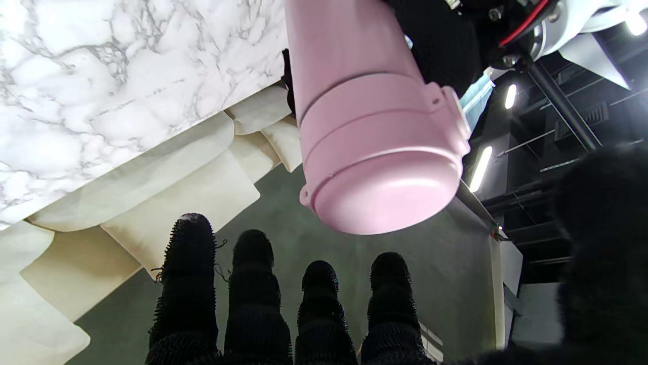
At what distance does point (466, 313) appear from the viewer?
87.0 cm

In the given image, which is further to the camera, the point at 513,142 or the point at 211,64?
the point at 513,142

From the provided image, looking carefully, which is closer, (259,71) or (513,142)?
(259,71)

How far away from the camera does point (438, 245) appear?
3.214ft

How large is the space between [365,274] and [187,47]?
0.693m

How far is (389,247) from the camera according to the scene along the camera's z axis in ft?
2.868

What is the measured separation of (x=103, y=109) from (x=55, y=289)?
1.091 feet

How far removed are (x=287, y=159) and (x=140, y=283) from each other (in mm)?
463

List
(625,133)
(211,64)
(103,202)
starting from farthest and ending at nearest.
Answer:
(625,133) → (103,202) → (211,64)

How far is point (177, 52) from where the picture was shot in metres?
0.307

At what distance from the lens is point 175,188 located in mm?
601

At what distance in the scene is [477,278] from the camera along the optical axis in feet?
3.266

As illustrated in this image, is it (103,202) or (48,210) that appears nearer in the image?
(48,210)

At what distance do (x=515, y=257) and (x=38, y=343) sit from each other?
2846 mm

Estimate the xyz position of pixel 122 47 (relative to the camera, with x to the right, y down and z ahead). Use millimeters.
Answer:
(-173, -123, 243)

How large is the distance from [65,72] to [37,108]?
0.138 feet

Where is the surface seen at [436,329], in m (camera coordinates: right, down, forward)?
(0.335, 0.404, 0.776)

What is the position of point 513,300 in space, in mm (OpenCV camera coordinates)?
(1503, 877, 2096)

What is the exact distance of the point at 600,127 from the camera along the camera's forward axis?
111.10 inches

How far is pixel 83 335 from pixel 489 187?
3.476 m

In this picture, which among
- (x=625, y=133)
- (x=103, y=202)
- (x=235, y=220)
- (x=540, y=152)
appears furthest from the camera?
(x=540, y=152)

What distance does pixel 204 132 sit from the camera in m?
0.676

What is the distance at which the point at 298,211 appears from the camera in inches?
30.83
